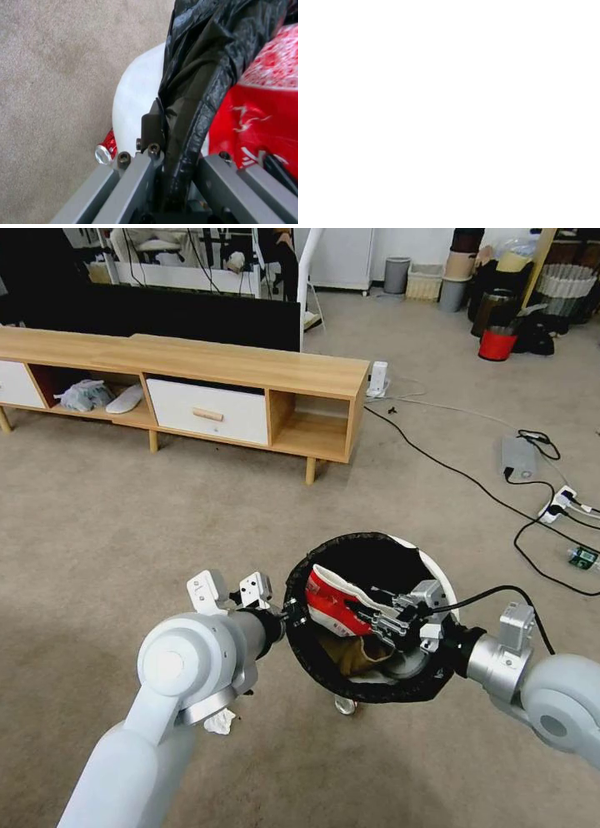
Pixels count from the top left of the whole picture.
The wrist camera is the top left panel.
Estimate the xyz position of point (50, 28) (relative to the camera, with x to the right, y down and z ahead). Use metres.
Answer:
(-0.265, -0.169, 0.405)

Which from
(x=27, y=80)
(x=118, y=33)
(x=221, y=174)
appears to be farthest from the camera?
(x=118, y=33)

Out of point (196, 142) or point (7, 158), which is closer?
point (196, 142)

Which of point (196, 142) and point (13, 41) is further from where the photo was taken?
point (13, 41)

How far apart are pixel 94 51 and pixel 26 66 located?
18.0cm

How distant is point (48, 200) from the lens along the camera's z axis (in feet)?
1.211

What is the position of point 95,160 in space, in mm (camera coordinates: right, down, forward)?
(-159, 107, 451)

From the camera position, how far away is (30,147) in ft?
1.173

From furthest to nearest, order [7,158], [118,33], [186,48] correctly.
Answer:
[118,33]
[7,158]
[186,48]

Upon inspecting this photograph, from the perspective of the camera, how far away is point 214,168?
3.30 inches

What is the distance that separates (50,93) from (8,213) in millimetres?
215

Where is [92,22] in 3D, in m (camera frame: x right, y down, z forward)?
(-0.180, -0.213, 0.480)

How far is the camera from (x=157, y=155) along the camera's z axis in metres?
0.100

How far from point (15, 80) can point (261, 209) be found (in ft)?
1.537

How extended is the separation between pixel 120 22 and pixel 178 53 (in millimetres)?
498

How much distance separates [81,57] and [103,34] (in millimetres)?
101

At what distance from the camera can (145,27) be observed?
2.043 feet

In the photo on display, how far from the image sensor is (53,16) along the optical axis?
0.412 meters

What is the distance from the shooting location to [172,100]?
11.5 cm

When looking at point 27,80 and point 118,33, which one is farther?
point 118,33

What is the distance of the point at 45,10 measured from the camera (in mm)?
401

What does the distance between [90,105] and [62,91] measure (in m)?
0.080

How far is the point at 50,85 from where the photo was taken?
39.5 cm
